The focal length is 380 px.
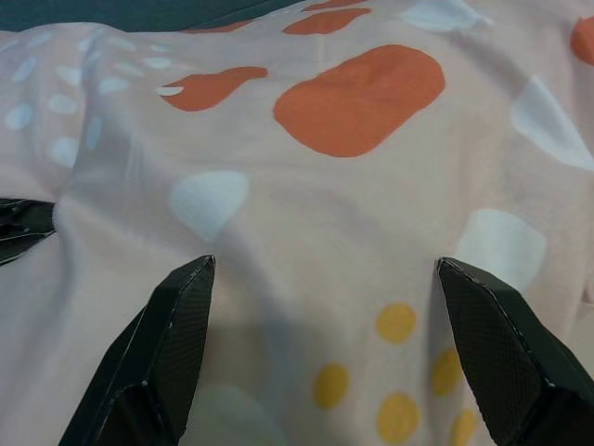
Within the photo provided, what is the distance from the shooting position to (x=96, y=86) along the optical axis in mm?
172

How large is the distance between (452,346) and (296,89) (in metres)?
0.102

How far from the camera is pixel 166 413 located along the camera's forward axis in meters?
0.072

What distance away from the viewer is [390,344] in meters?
0.106

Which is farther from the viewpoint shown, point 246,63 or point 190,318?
point 246,63

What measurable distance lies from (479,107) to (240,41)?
0.380 ft

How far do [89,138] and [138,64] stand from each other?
0.056 meters

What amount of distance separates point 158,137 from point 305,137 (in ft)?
0.167

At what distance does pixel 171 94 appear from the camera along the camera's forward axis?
6.12 inches

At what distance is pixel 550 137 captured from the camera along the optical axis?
0.441ft

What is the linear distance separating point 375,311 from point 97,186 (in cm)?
10.3

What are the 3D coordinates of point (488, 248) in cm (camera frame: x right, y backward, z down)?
(6.1, -11.9, 0.9)

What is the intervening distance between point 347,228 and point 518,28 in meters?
0.126

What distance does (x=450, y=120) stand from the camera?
0.443 ft

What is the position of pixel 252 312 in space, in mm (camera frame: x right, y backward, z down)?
(-12, -106, 26)

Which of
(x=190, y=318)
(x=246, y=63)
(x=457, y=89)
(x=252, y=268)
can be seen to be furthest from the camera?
(x=246, y=63)

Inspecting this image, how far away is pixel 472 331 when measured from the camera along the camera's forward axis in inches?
3.53

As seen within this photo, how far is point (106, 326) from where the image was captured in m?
0.107

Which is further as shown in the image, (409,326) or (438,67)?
(438,67)

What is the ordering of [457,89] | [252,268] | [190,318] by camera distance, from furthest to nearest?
[457,89] > [252,268] > [190,318]

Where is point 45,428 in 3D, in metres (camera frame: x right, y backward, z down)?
(-0.062, -0.094, 0.052)

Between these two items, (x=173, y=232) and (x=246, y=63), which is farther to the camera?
(x=246, y=63)

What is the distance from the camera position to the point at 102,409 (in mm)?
63
